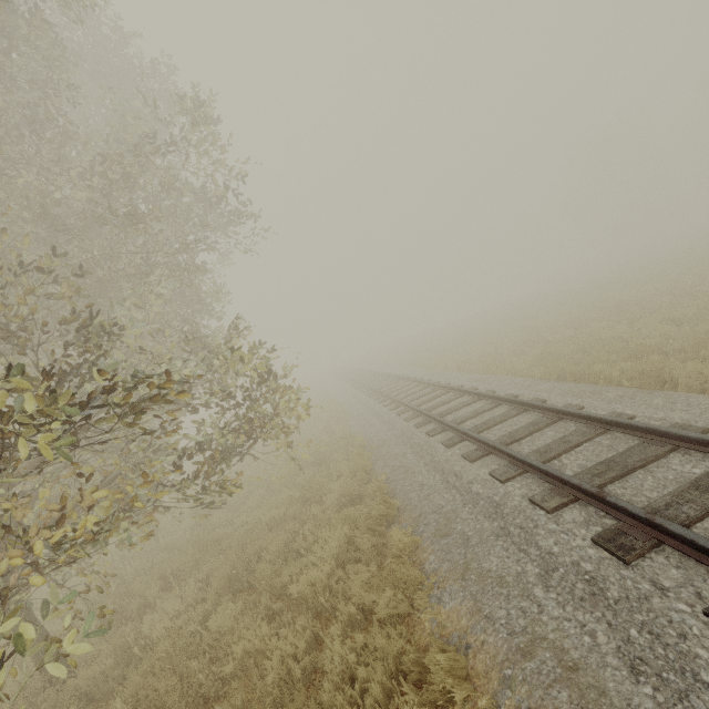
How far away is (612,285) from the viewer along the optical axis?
21.3 metres

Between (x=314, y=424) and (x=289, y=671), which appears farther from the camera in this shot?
(x=314, y=424)

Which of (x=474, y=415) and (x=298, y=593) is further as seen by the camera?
(x=474, y=415)

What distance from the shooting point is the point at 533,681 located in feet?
9.41

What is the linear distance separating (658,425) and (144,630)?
8.72 metres

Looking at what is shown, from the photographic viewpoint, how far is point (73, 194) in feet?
22.9

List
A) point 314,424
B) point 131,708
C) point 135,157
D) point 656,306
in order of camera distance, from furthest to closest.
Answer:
point 314,424 > point 656,306 > point 135,157 > point 131,708

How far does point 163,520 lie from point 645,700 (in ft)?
41.8

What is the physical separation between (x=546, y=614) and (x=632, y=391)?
5.57 metres

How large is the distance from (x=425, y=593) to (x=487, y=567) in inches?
35.6

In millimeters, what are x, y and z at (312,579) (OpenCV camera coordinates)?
(-620, 3364, 5289)

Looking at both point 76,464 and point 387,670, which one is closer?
point 76,464

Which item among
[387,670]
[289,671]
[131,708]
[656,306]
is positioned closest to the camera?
[387,670]

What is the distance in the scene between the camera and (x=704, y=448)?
431 cm

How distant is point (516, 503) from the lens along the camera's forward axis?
4.88 m

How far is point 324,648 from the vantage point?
432 cm

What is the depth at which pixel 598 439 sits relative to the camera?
18.4ft

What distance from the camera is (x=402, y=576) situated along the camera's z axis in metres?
4.68
